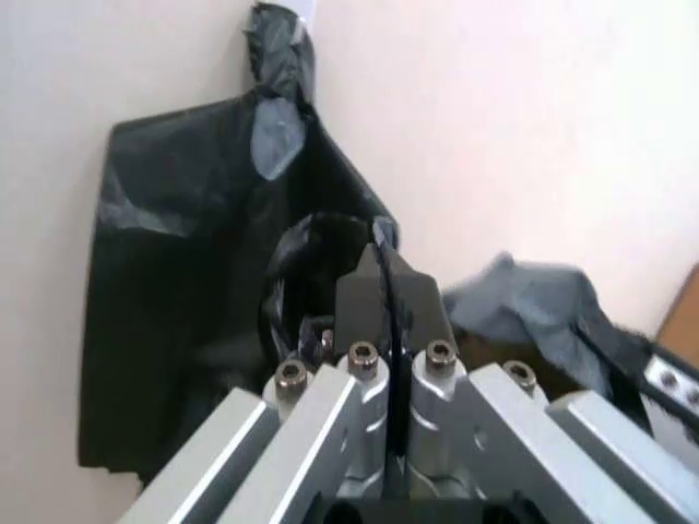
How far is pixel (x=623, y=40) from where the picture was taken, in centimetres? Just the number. 65.1
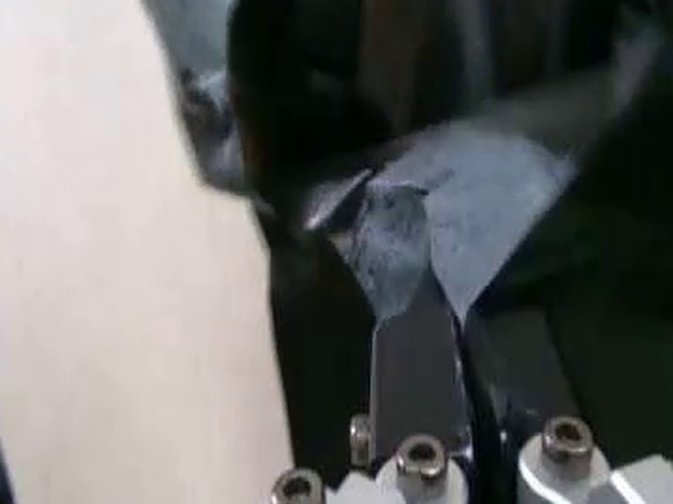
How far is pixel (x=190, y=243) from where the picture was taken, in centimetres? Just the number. 43.9
